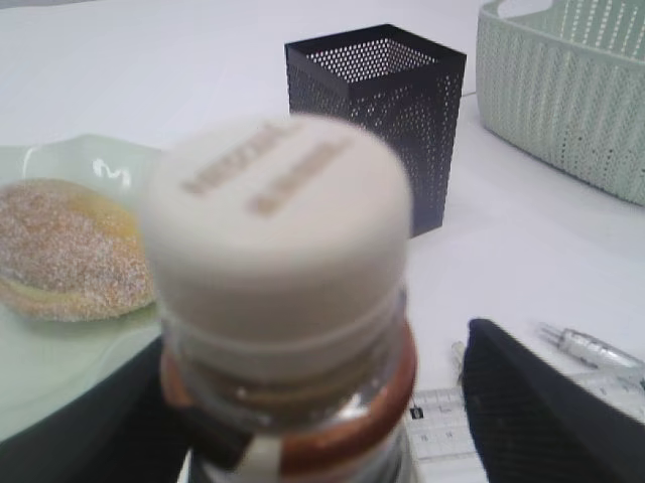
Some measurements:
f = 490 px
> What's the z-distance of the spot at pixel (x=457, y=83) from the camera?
10.0 inches
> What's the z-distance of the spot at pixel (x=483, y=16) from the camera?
14.7 inches
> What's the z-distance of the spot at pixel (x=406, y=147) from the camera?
10.4 inches
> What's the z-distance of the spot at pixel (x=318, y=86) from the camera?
9.9 inches
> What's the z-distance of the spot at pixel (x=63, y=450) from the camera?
2.7 inches
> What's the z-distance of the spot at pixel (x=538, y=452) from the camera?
3.3 inches
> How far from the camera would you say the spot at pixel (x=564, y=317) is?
10.0 inches
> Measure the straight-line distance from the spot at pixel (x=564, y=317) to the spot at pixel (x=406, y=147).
4.7 inches
